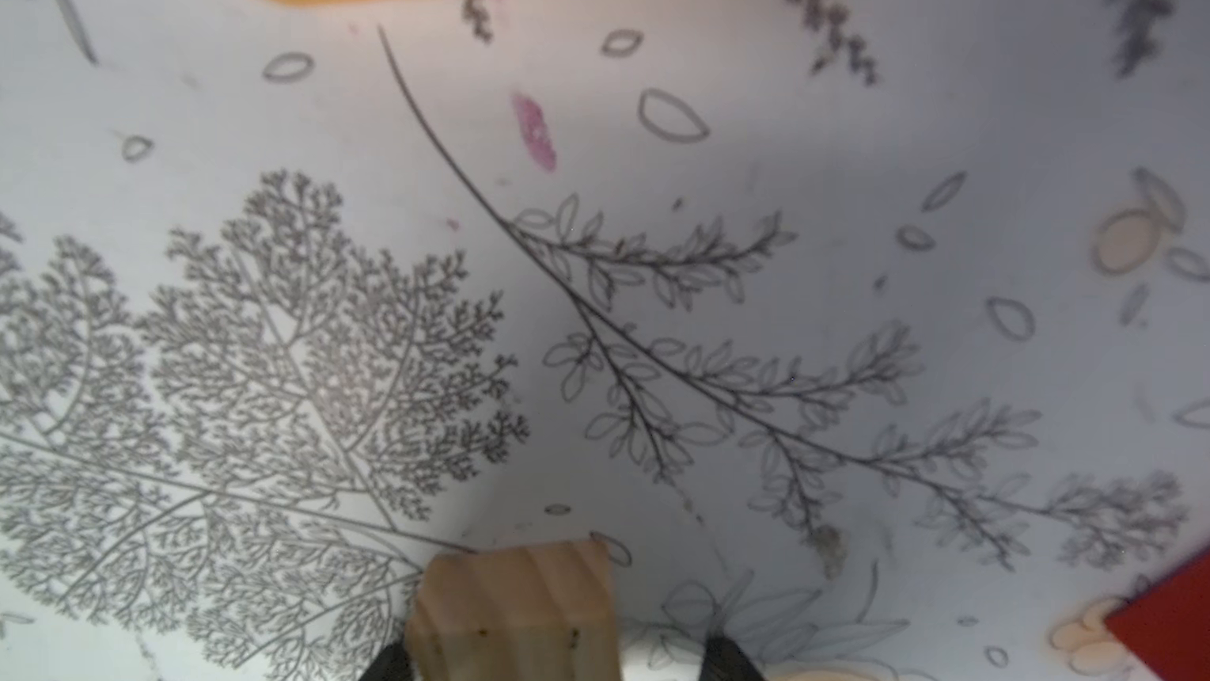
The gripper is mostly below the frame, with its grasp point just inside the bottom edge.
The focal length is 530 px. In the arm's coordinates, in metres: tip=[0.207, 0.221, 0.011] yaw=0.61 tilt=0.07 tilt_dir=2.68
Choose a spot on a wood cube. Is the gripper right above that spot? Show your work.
Wood cube: at (513, 613)
Spot straight below the gripper: (554, 672)
Offset right in the picture ≈ -0.007 m
Offset up in the picture ≈ 0.022 m
Picture right, in the arm's axes = (cos(yaw), sin(yaw)) = (cos(0.61), sin(0.61)) = (0.820, 0.573)
Picture up, in the arm's axes = (-sin(yaw), cos(yaw)) = (-0.573, 0.820)
Move = offset right * picture right + offset up * picture up = -0.007 * (0.820, 0.573) + 0.022 * (-0.573, 0.820) = (-0.018, 0.014) m
Goal = tip + move = (0.207, 0.221) + (-0.018, 0.014) = (0.189, 0.235) m
Length of the move = sqrt((-0.018)^2 + 0.014^2) = 0.023 m
Lined up (within 0.02 m)? 0.023 >= 0.02, so no
